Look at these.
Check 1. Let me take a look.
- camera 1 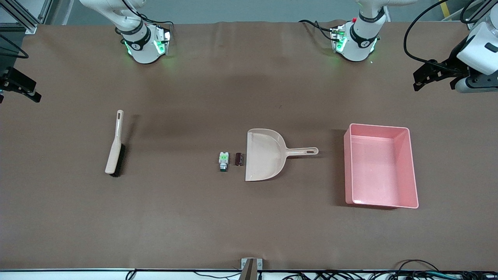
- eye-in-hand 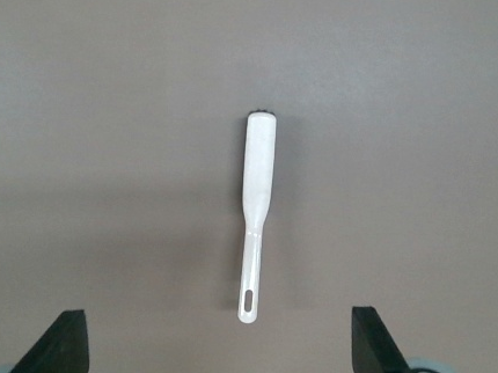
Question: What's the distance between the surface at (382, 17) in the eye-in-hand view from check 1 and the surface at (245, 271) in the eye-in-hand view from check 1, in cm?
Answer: approx 40.2 cm

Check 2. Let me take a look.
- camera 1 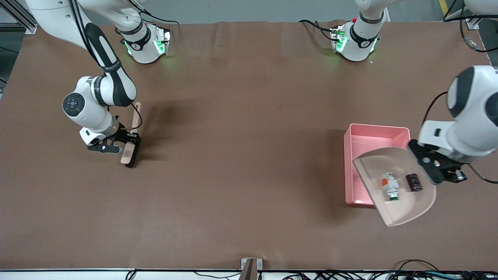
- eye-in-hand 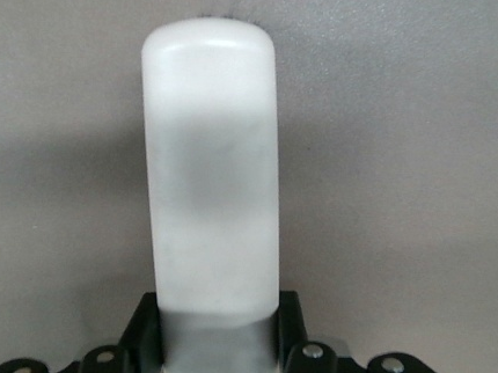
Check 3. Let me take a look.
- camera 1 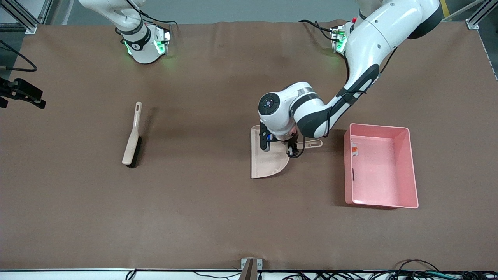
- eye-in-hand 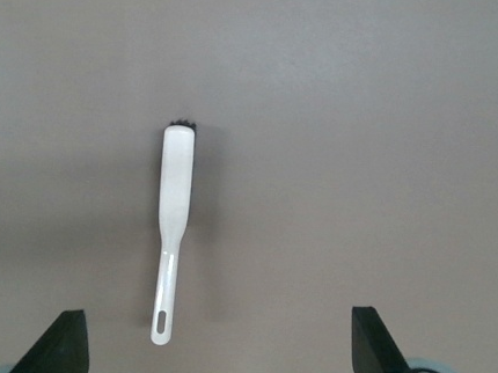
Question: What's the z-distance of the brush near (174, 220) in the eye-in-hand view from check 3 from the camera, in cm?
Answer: Maybe 59.0 cm.

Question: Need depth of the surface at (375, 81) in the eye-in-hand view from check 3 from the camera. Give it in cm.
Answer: Somewhere near 60.6 cm.

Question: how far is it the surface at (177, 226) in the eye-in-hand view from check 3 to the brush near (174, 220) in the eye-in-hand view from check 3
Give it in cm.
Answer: About 0.9 cm, straight-line.

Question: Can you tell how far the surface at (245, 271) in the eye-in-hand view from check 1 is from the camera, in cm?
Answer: Close to 61.8 cm.

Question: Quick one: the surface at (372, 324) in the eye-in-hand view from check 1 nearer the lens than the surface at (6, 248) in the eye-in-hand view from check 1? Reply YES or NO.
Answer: YES

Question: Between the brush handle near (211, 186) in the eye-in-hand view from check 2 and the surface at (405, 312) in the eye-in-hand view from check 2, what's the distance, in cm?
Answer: Around 10.8 cm, point to point.

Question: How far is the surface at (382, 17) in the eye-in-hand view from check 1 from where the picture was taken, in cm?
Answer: About 61.5 cm from the camera.

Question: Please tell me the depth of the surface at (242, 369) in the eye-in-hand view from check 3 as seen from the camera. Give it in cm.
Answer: 68.7 cm.

